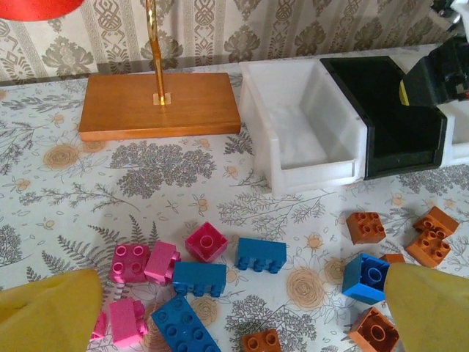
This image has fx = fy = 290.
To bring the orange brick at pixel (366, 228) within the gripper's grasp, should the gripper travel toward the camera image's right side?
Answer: yes
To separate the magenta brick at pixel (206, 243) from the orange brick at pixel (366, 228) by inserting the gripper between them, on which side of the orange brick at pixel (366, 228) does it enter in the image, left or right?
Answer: left
